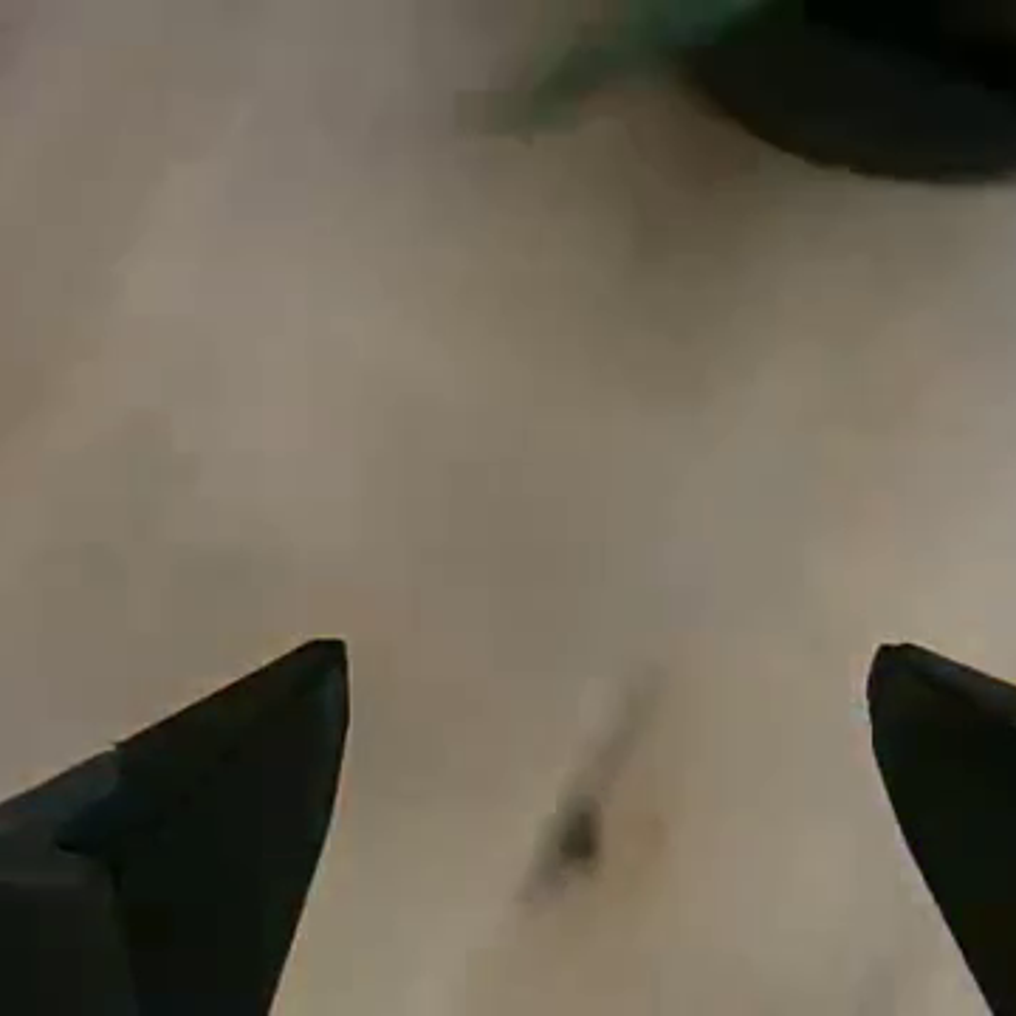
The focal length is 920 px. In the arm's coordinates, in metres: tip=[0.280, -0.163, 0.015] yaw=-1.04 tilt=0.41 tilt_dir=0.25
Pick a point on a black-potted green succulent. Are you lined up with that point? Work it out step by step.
Black-potted green succulent: pixel (929, 88)
Where the gripper would land: (550, 657)
Gap right in the image ~ 0.056 m
Gap up in the image ~ 0.083 m
Image right, in the arm's axes = (cos(yaw), sin(yaw)) = (cos(-1.04), sin(-1.04)) = (0.506, -0.862)
Image up, in the arm's axes = (-sin(yaw), cos(yaw)) = (0.862, 0.506)
Move = gap right * image right + gap up * image up = 0.056 * (0.506, -0.862) + 0.083 * (0.862, 0.506) = (0.100, -0.006) m
Target = tip + move = (0.280, -0.163) + (0.100, -0.006) = (0.380, -0.169) m
Length of the move = sqrt(0.100**2 + (-0.006)**2) = 0.100 m
Lined up (within 0.02 m)? 0.100 >= 0.02, so no
